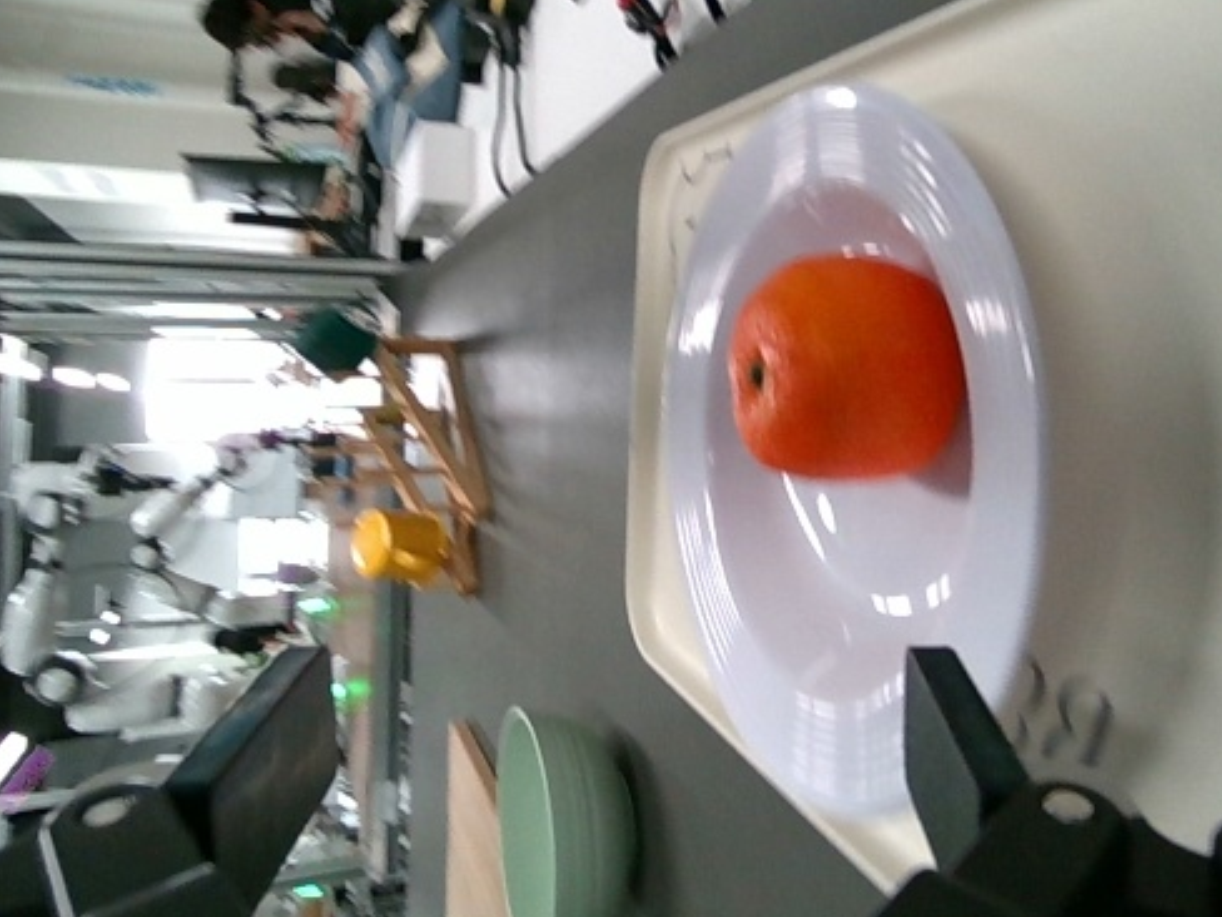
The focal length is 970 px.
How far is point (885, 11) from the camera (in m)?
0.34
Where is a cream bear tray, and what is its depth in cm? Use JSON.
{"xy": [1208, 362], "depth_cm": 21.1}
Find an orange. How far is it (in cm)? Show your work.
Pixel: (855, 362)
Edge pixels: (847, 254), (847, 479)
Size in pixels = 479 - 254 = 225 px
Actual size ≈ 6.6 cm
Depth = focal length * actual size / size in pixels = 970 * 6.6 / 225 = 28.5 cm
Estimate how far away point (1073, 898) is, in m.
0.09
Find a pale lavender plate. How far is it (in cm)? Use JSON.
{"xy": [845, 607], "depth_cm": 34.3}
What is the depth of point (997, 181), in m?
0.28
